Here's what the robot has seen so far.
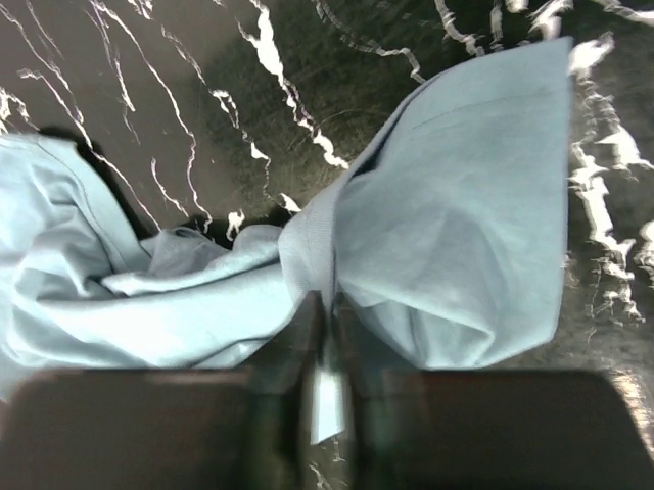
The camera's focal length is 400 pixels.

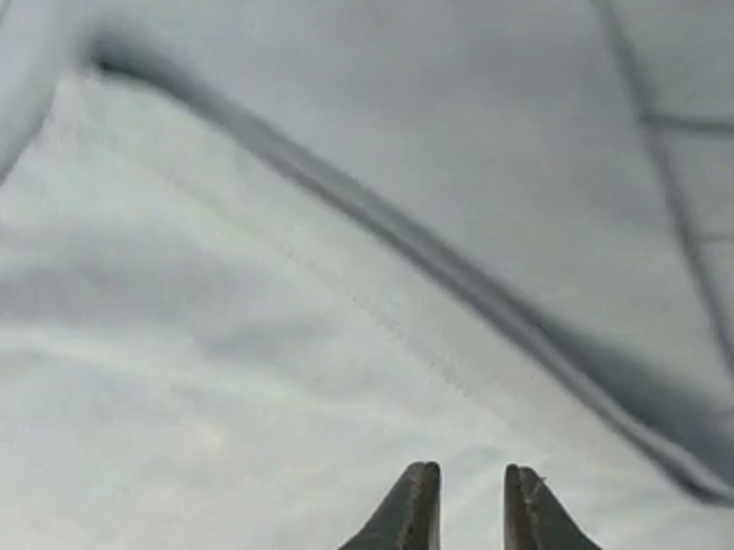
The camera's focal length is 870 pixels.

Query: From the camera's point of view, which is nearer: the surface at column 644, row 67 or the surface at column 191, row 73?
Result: The surface at column 644, row 67.
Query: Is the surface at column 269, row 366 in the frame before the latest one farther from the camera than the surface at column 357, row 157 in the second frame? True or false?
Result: False.
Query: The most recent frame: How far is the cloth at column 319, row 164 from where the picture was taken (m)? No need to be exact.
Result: About 0.20 m.
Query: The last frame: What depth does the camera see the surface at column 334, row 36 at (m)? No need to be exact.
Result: About 0.19 m.
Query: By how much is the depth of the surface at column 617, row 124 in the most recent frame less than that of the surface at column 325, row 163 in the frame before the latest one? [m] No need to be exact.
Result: 0.03 m.
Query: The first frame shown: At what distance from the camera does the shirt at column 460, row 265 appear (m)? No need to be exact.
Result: About 0.18 m.
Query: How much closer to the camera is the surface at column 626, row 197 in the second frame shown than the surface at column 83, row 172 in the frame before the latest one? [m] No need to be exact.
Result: 0.09 m.
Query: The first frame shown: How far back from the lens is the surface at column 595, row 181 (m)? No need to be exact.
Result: About 0.17 m.
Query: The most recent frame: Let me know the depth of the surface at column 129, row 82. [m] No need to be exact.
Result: About 0.20 m.
